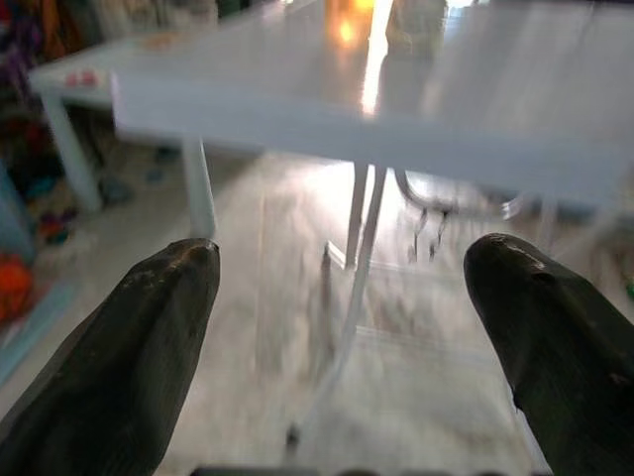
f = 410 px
[request] From the camera's point of view, how much farther is the floor at pixel [297, 326] than the surface at [402, 91]? Give it in m. Digits only.
[reply] 0.734
[request] From the camera's point of view, how much farther is the surface at [427, 337] than the surface at [187, 251]? Give it in m. Digits only.
[reply] 0.966
[request] From the camera's point of view, how much farther is the surface at [436, 409] than the surface at [596, 334]? Give it in m. Digits only.
[reply] 0.845
[request] For this image, determine the depth of the surface at [315, 460]. Give it in m. Digits only.
[reply] 0.813
[request] I'm wondering how far the floor at pixel [297, 326] is from the surface at [436, 409]. Give it in m. Digits only.
[reply] 0.383
[request] Find the distance between the surface at [533, 278] and the camera. Give it in m. Digits only.
[reply] 0.077
[request] So how far is the surface at [596, 334] from the surface at [187, 251]? Give it in m. Digits only.
[reply] 0.076
